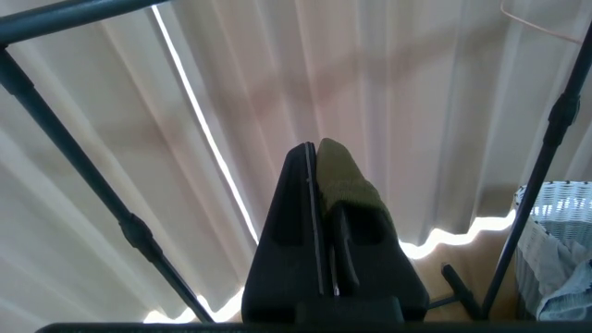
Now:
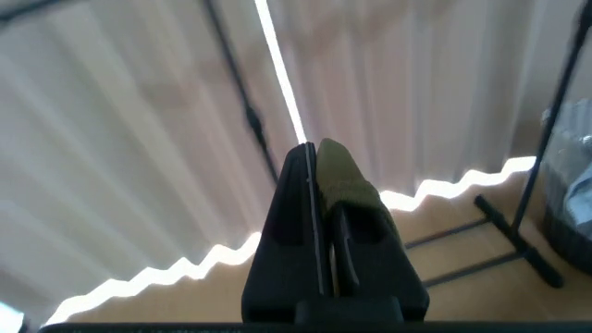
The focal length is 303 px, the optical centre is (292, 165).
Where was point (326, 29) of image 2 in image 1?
[261, 92]
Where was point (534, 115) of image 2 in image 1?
[502, 177]
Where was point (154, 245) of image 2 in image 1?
[75, 313]
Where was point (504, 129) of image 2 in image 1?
[471, 191]
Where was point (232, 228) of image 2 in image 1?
[169, 292]
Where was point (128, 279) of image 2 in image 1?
out of view
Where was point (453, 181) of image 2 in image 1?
[418, 244]
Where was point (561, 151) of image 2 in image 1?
[527, 237]
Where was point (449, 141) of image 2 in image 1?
[411, 204]
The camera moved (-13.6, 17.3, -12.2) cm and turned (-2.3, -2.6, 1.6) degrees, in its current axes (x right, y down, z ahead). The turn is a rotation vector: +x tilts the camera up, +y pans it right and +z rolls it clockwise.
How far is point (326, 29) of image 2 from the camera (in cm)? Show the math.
Same point in image 1: (261, 92)
Lens distortion: small
With the camera's turn undone = (261, 92) rotated by (2.3, 2.6, -1.6) degrees = (272, 80)
Disparity in x = 272 - 326 = -54 px
Pixels from centre = 272 - 292 = -20 px
Depth = (focal length × move right - pixels from centre × move ahead) / disparity = (303 × (-13.6) - (-20) × (-12.2)) / (-54) = (-4120.8 - 244) / (-54) = -4364.8 / (-54) = 80.8 cm
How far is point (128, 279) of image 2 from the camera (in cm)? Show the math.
Same point in image 1: out of view, so can't triangulate
Depth by eye ≈ 133.6 cm
